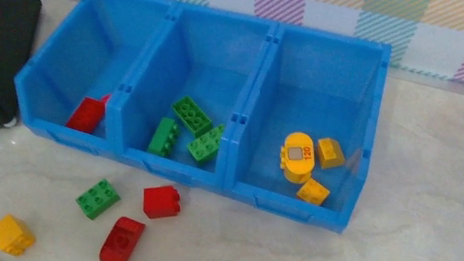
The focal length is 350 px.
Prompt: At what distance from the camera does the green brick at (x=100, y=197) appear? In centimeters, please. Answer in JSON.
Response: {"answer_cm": 46.7}

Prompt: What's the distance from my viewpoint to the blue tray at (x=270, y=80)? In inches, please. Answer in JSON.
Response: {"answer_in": 18.9}

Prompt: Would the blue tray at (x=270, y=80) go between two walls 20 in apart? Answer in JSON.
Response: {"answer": true}

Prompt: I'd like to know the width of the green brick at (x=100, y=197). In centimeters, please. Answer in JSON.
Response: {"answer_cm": 3.4}

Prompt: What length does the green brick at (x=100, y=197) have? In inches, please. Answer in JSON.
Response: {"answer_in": 1.9}

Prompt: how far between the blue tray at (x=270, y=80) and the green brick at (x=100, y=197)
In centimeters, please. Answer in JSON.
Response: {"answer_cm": 27.9}

